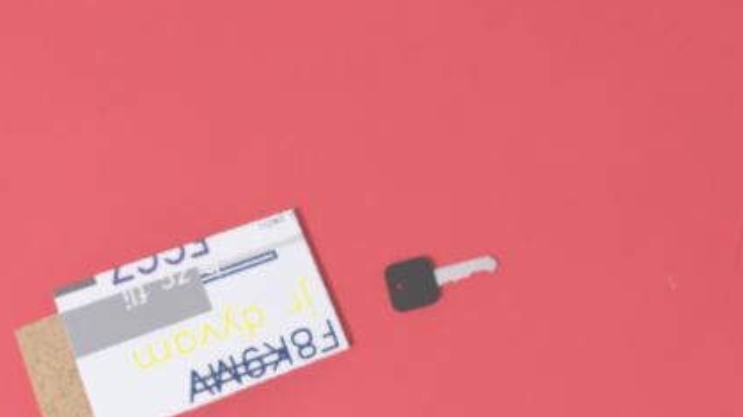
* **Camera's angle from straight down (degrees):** 15
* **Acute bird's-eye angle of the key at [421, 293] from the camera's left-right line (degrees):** 14
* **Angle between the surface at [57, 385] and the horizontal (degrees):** 0
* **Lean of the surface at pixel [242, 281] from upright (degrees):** 77
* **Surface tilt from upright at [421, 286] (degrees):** 90
